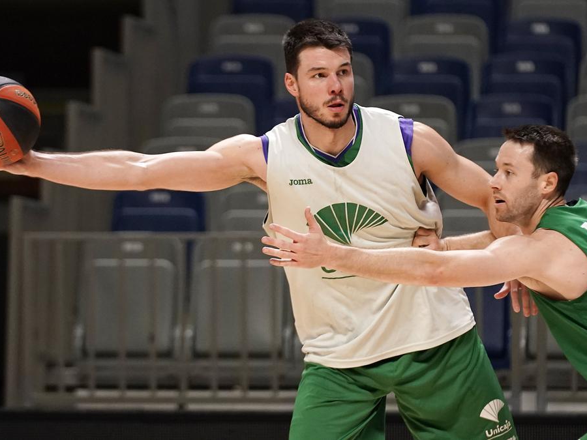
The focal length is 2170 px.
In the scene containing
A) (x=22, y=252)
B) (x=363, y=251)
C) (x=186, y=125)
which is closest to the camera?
(x=363, y=251)

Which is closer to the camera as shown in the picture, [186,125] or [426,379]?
[426,379]

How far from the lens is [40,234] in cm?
1107

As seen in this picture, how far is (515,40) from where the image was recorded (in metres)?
16.0

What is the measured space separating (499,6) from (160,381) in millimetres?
6547

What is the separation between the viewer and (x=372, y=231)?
6.79 metres

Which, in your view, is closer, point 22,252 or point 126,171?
point 126,171

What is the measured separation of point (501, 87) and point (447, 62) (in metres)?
0.44

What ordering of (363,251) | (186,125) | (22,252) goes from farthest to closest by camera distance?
(186,125)
(22,252)
(363,251)

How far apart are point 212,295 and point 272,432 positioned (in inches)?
41.9

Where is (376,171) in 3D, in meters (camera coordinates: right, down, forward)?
(0.26, -0.15, 6.80)

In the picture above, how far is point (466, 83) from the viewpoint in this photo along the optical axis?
15.5 meters

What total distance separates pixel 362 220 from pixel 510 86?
849 cm

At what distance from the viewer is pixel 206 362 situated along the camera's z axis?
36.5 ft

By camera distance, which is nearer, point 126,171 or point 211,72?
point 126,171

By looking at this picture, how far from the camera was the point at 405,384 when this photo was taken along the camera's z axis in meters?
6.78

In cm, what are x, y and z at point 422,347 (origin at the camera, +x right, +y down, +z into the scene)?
(40, 39, 673)

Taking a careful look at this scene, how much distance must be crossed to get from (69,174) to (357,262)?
3.98ft

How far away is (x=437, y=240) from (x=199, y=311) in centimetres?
483

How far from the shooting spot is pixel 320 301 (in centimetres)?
692

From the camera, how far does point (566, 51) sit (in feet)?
52.0

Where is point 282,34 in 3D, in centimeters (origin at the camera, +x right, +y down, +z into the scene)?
(-9, -142, 1661)

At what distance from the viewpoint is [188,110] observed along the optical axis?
14.8 meters
